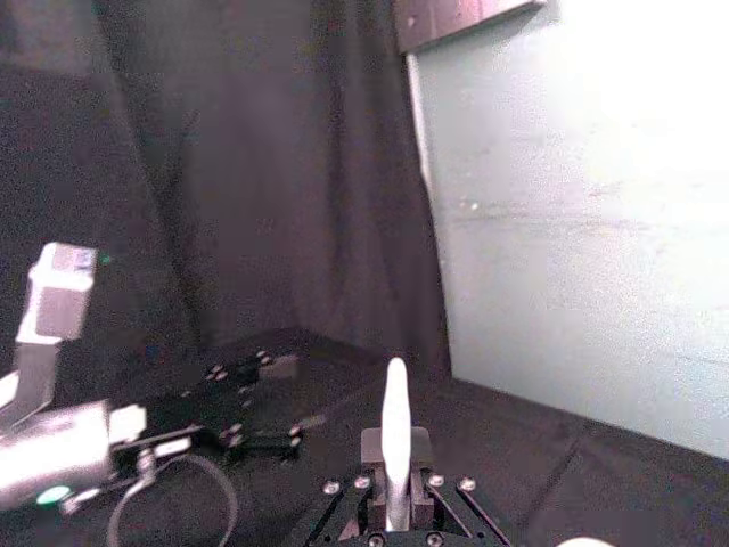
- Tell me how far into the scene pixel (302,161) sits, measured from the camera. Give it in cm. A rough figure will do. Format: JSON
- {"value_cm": 83}
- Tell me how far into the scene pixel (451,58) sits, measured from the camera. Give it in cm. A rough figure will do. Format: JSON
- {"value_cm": 80}
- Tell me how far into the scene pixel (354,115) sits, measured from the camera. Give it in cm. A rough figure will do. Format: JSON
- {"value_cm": 85}
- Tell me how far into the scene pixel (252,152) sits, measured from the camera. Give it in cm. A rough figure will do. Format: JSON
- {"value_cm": 79}
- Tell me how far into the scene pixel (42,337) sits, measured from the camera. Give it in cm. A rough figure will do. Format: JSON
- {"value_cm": 25}
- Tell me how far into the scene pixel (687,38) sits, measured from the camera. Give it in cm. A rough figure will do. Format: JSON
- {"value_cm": 56}
